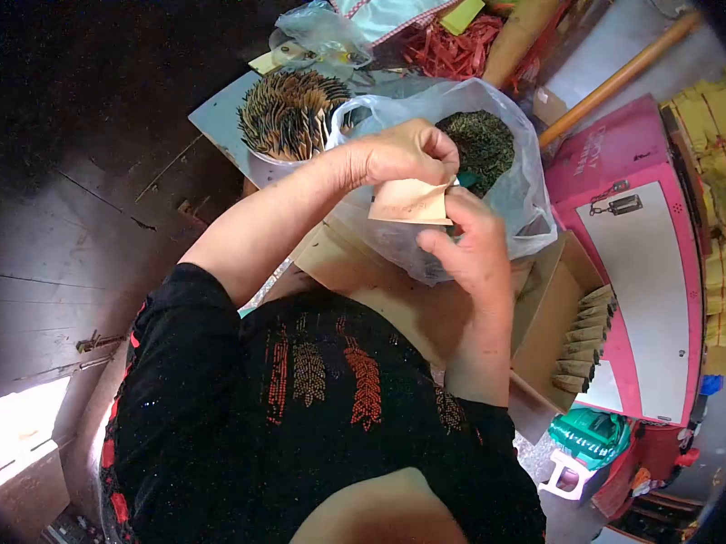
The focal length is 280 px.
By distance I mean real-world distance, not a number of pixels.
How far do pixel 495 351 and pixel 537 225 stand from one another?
270 millimetres

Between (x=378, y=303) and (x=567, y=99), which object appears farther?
(x=567, y=99)

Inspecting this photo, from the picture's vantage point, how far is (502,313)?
256 mm

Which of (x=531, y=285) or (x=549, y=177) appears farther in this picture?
(x=549, y=177)

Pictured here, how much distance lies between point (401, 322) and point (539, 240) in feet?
0.822

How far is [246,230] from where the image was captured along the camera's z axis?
218 millimetres

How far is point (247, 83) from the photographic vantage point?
1.324 ft

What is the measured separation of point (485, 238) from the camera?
225 millimetres

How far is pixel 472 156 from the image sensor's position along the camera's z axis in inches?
16.69

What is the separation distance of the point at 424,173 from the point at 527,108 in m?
0.860

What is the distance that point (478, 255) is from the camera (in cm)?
23.3

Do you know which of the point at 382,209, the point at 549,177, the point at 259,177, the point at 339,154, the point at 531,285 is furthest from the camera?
the point at 549,177

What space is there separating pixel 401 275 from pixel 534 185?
0.265 metres

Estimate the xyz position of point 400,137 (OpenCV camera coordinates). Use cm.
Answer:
(3.4, -12.0, 22.7)

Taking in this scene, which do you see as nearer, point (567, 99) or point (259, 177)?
point (259, 177)

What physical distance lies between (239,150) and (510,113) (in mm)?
452

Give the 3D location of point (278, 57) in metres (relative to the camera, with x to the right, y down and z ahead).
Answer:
(-0.168, -0.428, 0.413)

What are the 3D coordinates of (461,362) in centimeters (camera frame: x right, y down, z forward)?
(11.8, 10.9, 30.8)

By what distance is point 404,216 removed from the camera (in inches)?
11.20

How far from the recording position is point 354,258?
0.435m

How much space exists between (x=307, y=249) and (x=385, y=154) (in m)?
0.231

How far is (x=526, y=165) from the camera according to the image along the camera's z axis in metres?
0.351

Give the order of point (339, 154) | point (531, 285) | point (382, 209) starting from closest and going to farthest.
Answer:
point (339, 154), point (382, 209), point (531, 285)
